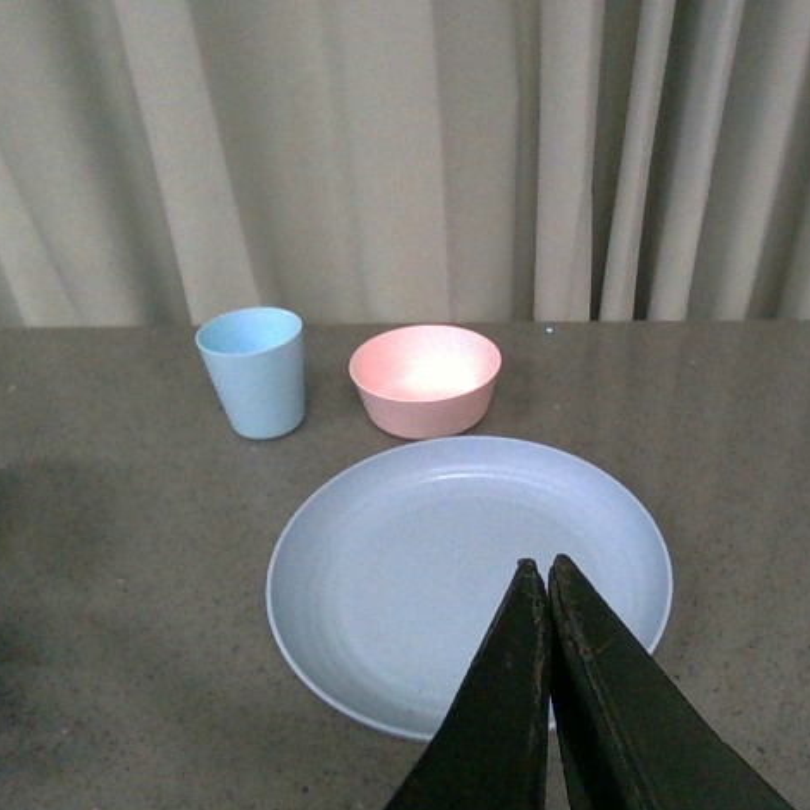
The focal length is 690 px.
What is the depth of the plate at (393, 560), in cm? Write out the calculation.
Real span ≈ 22.0 cm
Edges: (280, 645), (638, 503)
Span in the image = √((638 - 280)² + (645 - 503)²) = 385 px
Distance from the camera = focal length × real span / span in the image = 690 × 22.0 / 385 = 39.4 cm
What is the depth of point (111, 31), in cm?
56.5
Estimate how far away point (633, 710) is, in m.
0.068
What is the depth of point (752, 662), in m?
0.361
